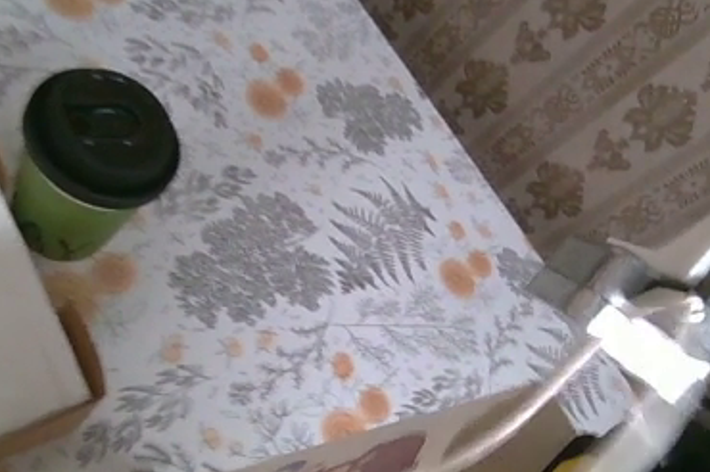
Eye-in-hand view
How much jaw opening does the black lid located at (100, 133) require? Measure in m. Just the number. 0.085
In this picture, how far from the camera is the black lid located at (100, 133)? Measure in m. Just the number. 0.405
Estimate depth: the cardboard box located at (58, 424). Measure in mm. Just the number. 409
